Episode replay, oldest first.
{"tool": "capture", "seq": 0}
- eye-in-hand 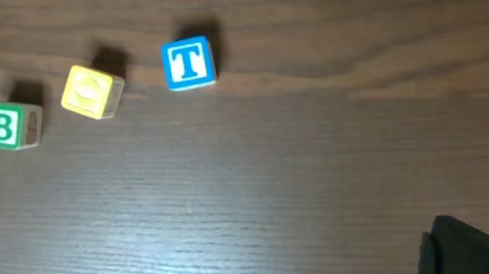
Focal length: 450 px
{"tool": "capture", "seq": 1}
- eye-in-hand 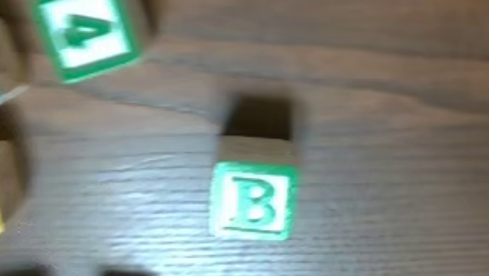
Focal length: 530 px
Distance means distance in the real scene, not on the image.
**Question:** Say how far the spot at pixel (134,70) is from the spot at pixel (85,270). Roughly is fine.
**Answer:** 0.10 meters.

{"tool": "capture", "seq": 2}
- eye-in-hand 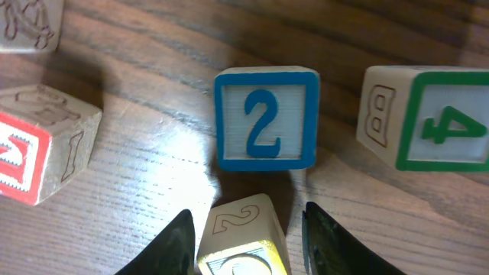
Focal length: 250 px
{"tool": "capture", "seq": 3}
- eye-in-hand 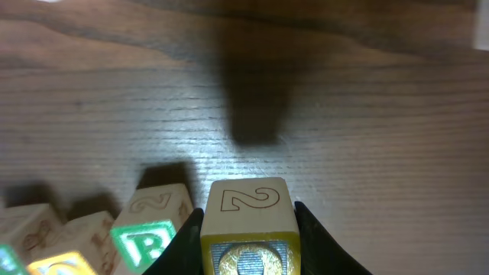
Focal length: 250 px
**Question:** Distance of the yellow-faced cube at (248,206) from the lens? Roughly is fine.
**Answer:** 0.08 meters.

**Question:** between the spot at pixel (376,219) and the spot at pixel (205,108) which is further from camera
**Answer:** The spot at pixel (376,219).

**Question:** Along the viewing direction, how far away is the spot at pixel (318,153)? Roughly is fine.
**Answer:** 0.13 meters.

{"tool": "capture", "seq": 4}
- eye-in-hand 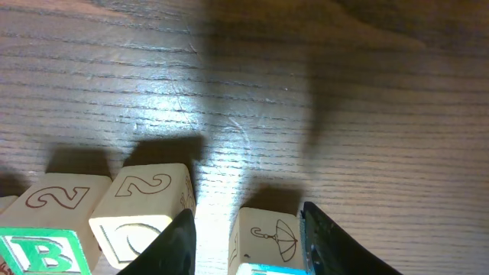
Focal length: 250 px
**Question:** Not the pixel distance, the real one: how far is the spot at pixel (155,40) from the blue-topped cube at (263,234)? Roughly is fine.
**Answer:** 0.09 meters.

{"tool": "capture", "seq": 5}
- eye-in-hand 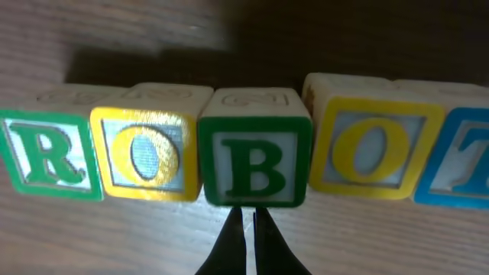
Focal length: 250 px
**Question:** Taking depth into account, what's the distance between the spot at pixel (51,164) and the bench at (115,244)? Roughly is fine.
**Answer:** 0.08 meters.

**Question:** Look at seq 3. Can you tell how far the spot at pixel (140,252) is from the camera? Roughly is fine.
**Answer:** 0.12 meters.

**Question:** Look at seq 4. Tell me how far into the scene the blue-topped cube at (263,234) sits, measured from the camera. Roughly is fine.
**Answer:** 0.11 meters.

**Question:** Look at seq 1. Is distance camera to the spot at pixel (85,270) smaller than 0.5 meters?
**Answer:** Yes.

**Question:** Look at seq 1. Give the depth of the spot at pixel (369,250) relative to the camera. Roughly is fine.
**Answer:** 0.23 meters.

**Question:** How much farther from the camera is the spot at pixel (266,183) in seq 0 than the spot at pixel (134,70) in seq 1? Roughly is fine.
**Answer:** 0.11 meters.

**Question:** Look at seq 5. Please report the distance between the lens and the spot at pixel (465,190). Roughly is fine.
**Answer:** 0.07 meters.

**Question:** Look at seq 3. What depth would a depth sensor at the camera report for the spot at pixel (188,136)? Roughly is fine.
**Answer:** 0.13 meters.

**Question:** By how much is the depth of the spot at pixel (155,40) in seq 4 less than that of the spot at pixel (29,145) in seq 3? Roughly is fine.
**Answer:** 0.05 meters.

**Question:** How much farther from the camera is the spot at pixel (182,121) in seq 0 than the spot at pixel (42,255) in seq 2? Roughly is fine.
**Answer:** 0.19 meters.

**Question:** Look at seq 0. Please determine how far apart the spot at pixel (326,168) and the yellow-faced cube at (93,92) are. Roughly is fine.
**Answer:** 0.17 meters.

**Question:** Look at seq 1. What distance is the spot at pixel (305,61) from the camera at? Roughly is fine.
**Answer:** 0.21 meters.

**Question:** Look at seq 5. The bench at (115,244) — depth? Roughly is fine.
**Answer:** 0.13 meters.

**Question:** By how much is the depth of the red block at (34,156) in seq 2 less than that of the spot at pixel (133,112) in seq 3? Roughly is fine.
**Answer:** 0.04 meters.

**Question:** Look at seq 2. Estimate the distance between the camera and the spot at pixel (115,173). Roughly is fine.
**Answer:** 0.11 meters.

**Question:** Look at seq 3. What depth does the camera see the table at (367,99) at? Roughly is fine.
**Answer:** 0.12 meters.

